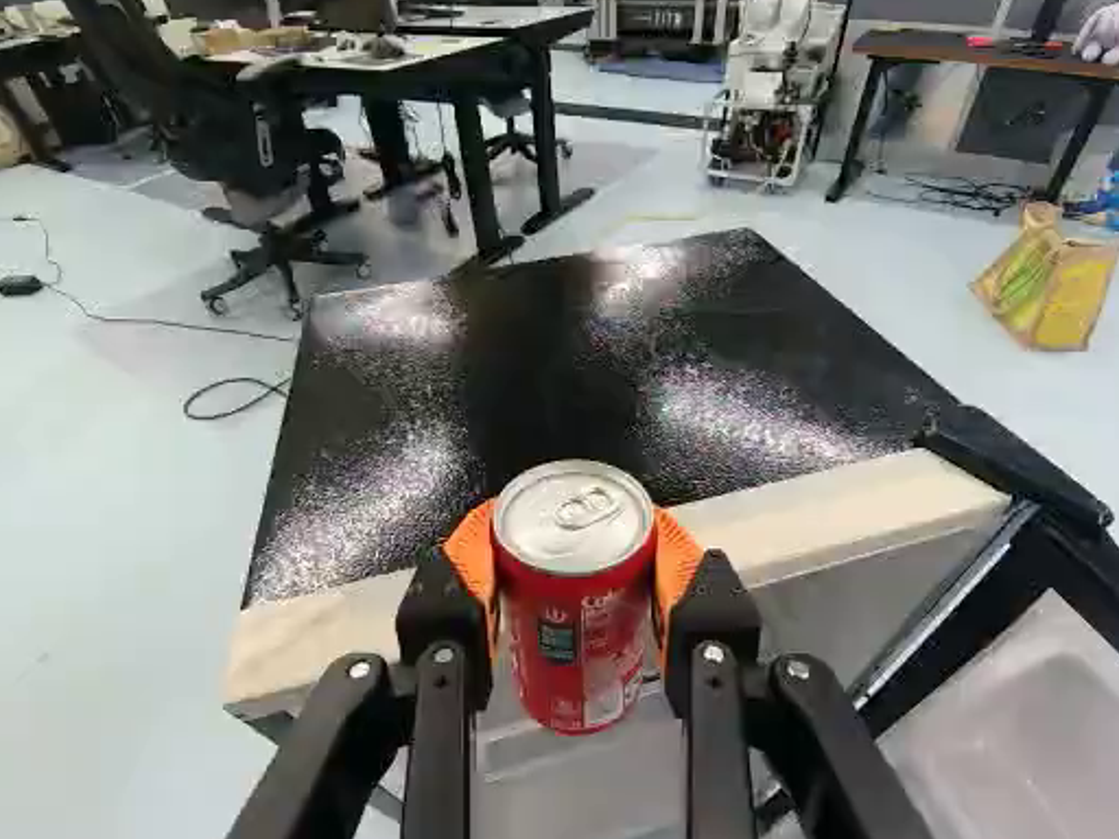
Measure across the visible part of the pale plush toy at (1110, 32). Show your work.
Physical size ≈ 20.6 cm
Edge pixels: (1110, 5), (1110, 64)
Apparent size = 64 − 5 = 59 px
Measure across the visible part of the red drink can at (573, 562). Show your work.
Physical size ≈ 9.3 cm
Edge pixels: (573, 462), (573, 733)
Apparent size = 733 − 462 = 271 px
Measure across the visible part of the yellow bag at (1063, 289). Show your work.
Physical size ≈ 36.5 cm
Edge pixels: (1004, 255), (1100, 311)
Apparent size = √((1100 − 1004)² + (311 − 255)²) = 111 px
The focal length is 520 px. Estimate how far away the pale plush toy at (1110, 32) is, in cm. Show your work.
Distance = focal length × physical size ÷ apparent size = 520 × 20.6 ÷ 59 = 181.6 cm
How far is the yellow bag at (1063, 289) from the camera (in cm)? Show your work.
Distance = focal length × physical size ÷ apparent size = 520 × 36.5 ÷ 111 = 171.0 cm
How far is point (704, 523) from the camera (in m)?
0.297
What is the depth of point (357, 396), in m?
0.392
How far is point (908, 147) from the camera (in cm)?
278.8
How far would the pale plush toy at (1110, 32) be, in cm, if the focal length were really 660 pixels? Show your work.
Distance = focal length × physical size ÷ apparent size = 660 × 20.6 ÷ 59 = 230.4 cm
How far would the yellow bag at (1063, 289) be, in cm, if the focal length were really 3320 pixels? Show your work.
Distance = focal length × physical size ÷ apparent size = 3320 × 36.5 ÷ 111 = 1091.7 cm
